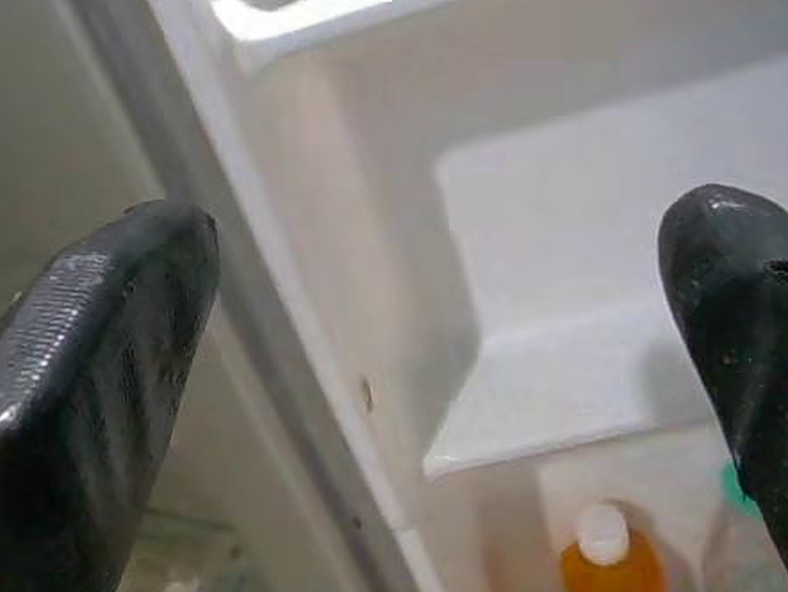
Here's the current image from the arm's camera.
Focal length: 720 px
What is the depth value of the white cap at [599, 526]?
Roughly 0.434 m.
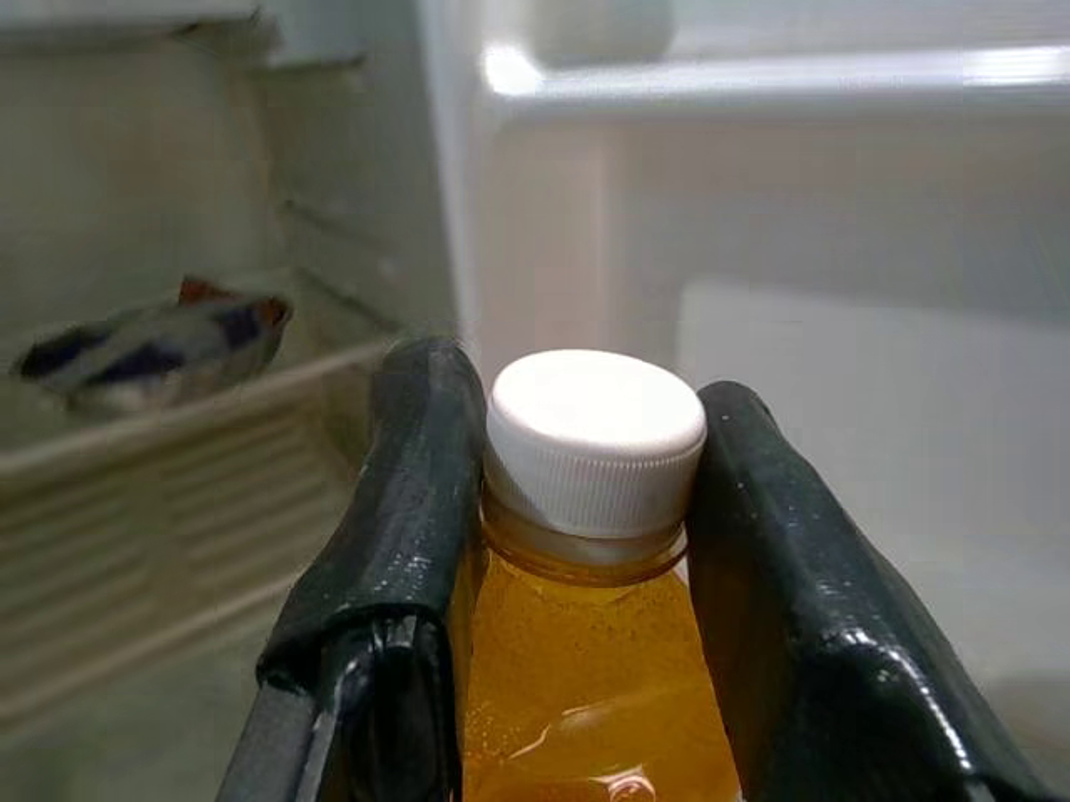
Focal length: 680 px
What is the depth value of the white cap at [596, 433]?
Roughly 0.076 m.
